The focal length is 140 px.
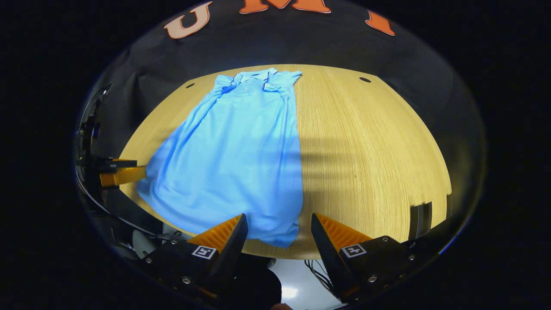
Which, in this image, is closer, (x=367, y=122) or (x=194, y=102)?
(x=367, y=122)

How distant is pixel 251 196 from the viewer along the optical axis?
183mm

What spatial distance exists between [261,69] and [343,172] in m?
0.576

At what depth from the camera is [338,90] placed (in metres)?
0.335

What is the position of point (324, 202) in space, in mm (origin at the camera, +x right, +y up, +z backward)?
(66, -68, -173)

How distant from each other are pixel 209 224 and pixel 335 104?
37.1cm

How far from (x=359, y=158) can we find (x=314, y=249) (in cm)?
17.5

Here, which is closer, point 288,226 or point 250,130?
point 288,226

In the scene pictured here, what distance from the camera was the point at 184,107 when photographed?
367 mm

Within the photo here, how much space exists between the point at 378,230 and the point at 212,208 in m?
0.249

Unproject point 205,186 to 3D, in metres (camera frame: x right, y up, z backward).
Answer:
(-0.111, -0.050, -0.194)

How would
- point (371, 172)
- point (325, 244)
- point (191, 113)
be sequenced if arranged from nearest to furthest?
point (325, 244) < point (371, 172) < point (191, 113)

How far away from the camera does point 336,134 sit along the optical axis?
0.238 meters

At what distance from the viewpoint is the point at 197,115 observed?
0.300 meters

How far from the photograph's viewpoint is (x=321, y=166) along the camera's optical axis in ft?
0.671

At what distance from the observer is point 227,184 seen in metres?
0.195

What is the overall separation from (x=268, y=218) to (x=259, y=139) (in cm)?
14.9

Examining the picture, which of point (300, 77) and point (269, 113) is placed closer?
point (269, 113)

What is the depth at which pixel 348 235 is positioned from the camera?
0.292 ft

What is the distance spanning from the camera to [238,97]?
334 mm

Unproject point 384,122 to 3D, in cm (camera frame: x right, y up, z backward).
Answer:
(26.4, 10.0, -24.9)

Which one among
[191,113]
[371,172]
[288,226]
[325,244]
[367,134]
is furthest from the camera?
[191,113]

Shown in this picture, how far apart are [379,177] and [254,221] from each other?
209mm
